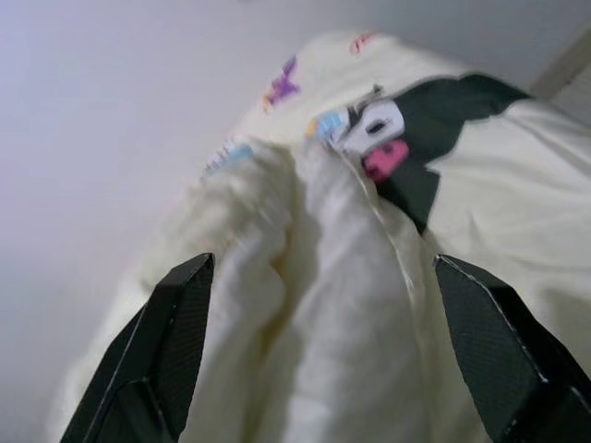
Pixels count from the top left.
1. What is the distance between the spot at (320, 209) and the blanket @ (351, 277), measured point to point?
7.3 cm
2. What is the distance between the spot at (268, 197) and the spot at (386, 222), measured point to point?
8.3 cm
3. What is the distance between the spot at (276, 167) and the spot at (425, 124), measured point to point?
11.7 cm
4. What is the distance between the spot at (253, 210) and the spot at (505, 217), measured point to point?
14.6 cm
5. Which has the larger distance to the camera, the spot at (425, 124) or the spot at (505, 217)?
the spot at (425, 124)
6. How much farther from the camera is the spot at (268, 197) than the spot at (386, 222)?
3.6 cm
7. Does the gap between the lens and the blanket @ (351, 277) exceed 30 cm? Return a boolean.
false
8. I need to know if the spot at (253, 210) is closer than 20 cm to the camera. Return a boolean.
false
